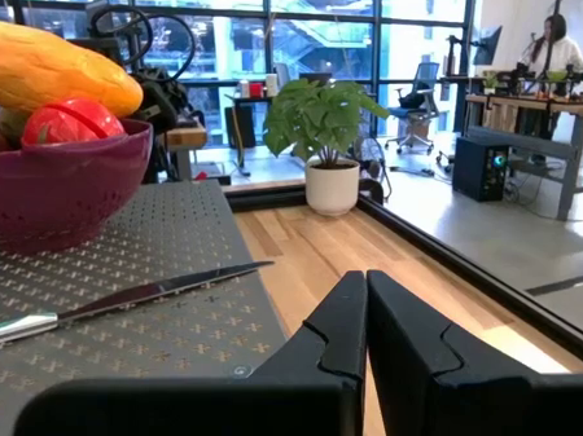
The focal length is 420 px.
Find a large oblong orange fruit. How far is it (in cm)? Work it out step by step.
Pixel: (5, 62)
Edges: (22, 111), (39, 29)
Size in the image = sqrt((39 - 22)^2 + (111 - 29)^2) = 84 px
Real size: about 5.0 cm
Depth = focal length * real size / size in the image = 420 * 5.0 / 84 = 25.0 cm
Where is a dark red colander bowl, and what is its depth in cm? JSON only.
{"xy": [31, 198], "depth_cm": 22.5}
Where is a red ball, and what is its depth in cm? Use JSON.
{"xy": [74, 120], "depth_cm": 23.5}
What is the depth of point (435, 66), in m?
4.583
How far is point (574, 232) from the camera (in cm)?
290.7
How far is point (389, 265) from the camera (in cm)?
55.9
